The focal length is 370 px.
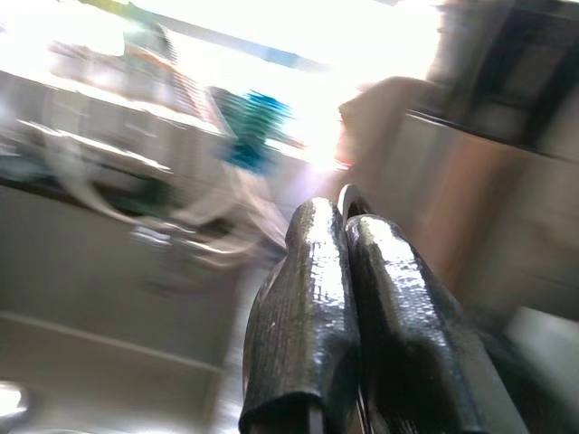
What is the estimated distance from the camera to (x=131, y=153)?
486mm

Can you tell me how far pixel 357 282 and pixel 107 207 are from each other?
1.554 feet

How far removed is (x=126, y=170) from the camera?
50.2 cm

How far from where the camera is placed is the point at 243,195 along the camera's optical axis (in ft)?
1.510

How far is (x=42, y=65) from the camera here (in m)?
0.512

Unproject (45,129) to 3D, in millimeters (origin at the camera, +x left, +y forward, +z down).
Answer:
(311, 459, -107)

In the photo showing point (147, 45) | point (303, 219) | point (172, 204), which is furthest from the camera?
point (172, 204)

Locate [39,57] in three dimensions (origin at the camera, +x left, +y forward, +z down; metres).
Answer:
(0.361, 0.520, -0.226)

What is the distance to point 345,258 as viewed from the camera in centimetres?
6.9

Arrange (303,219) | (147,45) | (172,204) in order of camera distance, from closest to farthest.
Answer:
(303,219)
(147,45)
(172,204)

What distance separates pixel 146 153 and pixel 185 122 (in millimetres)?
68

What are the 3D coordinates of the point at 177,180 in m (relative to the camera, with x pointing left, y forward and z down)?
(0.159, 0.517, -0.047)

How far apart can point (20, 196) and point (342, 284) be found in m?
0.555

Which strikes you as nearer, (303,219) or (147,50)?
(303,219)

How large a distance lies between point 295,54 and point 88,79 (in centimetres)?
28.2

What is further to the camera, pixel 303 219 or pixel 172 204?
pixel 172 204

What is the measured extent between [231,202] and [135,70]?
21.1 centimetres

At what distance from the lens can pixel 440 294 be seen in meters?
0.060

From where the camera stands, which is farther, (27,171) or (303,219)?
(27,171)

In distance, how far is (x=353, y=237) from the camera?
77 mm

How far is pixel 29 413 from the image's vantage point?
0.432 meters

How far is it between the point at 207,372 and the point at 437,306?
561 millimetres

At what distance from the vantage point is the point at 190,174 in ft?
1.700
